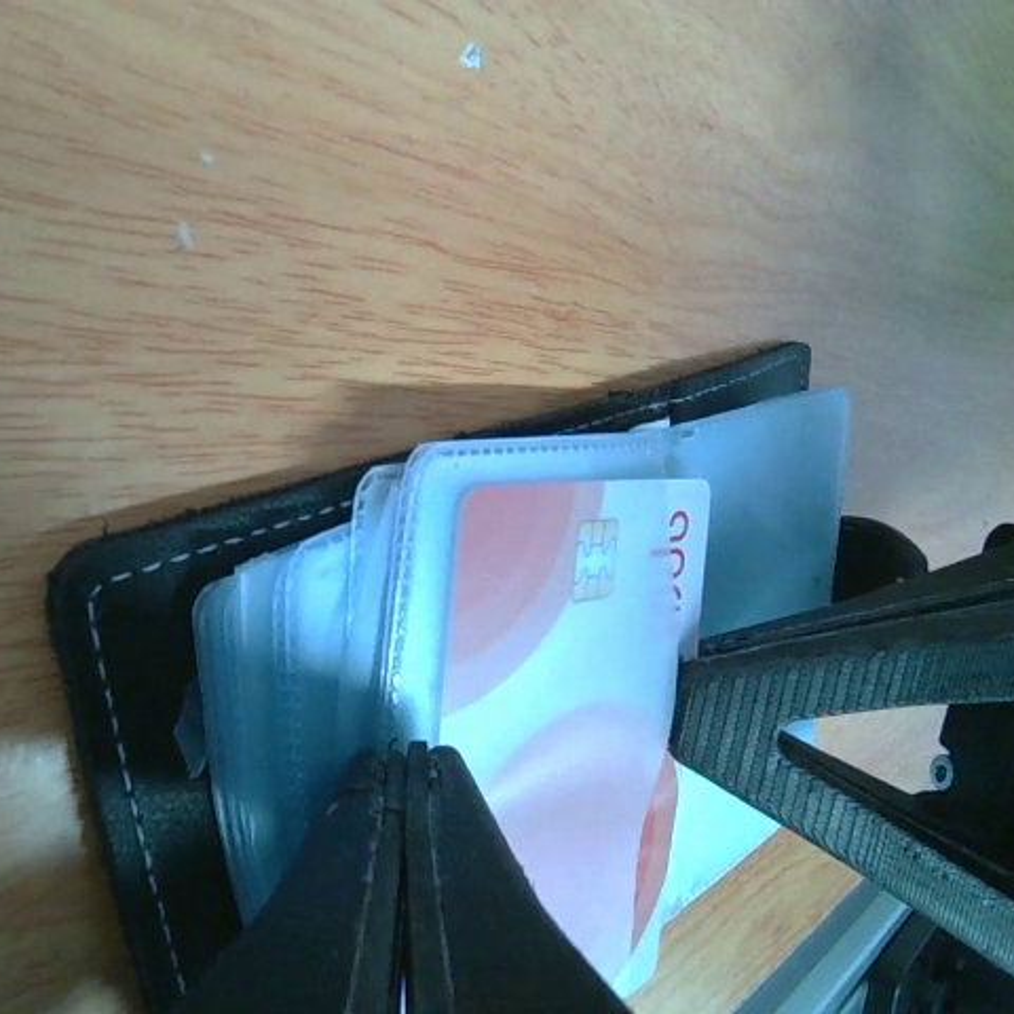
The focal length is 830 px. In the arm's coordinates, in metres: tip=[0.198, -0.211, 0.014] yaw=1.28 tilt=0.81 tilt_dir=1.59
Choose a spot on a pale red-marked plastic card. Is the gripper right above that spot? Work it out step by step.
Pale red-marked plastic card: at (554, 634)
Spot straight below the gripper: (345, 758)
Offset right in the image: about 0.026 m
Offset up in the image: about 0.013 m
Image right, in the arm's axes = (cos(yaw), sin(yaw)) = (cos(1.28), sin(1.28)) = (0.287, 0.958)
Image up, in the arm's axes = (-sin(yaw), cos(yaw)) = (-0.958, 0.287)
Move = offset right * image right + offset up * image up = 0.026 * (0.287, 0.958) + 0.013 * (-0.958, 0.287) = (-0.005, 0.029) m
Target = tip + move = (0.198, -0.211) + (-0.005, 0.029) = (0.193, -0.182) m
Distance to move = sqrt((-0.005)^2 + 0.029^2) = 0.029 m
Lined up (within 0.02 m)? 0.029 >= 0.02, so no
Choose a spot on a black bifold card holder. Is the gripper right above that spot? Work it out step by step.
Black bifold card holder: at (132, 634)
Spot straight below the gripper: (345, 758)
Offset right in the image: about -0.027 m
Offset up in the image: about 0.025 m
Image right, in the arm's axes = (cos(yaw), sin(yaw)) = (cos(1.28), sin(1.28)) = (0.287, 0.958)
Image up, in the arm's axes = (-sin(yaw), cos(yaw)) = (-0.958, 0.287)
Move = offset right * image right + offset up * image up = -0.027 * (0.287, 0.958) + 0.025 * (-0.958, 0.287) = (-0.032, -0.019) m
Target = tip + move = (0.198, -0.211) + (-0.032, -0.019) = (0.166, -0.230) m
Distance to move = sqrt((-0.032)^2 + (-0.019)^2) = 0.037 m
Lined up (within 0.02 m)? 0.037 >= 0.02, so no
